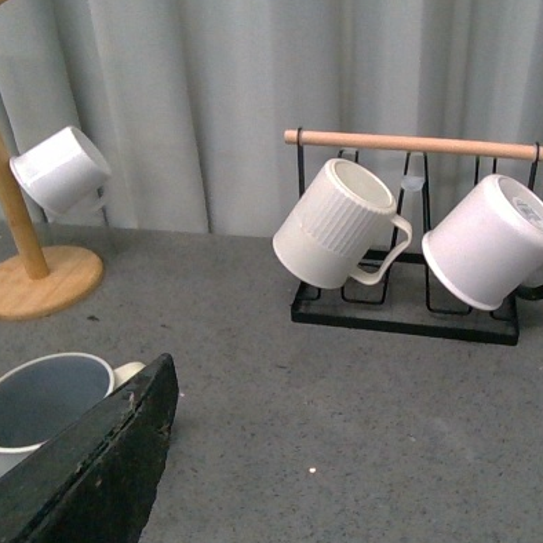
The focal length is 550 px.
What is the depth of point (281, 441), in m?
0.431
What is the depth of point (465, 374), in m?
0.496
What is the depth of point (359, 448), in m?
0.426
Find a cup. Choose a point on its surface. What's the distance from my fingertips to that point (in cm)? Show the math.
Where the fingertips would meet: at (389, 368), depth ≈ 10.0 cm
Cup: at (325, 234), depth ≈ 48.3 cm
Forward = object depth - fingertip depth = 48.3 - 10.0 = 38.3 cm
Right of the fingertips ≈ -2.6 cm
Down from the fingertips ≈ -3.1 cm
Distance = sqrt(forward^2 + right^2 + down^2) = sqrt(38.3^2 + (-2.6)^2 + (-3.1)^2) = 38.5 cm
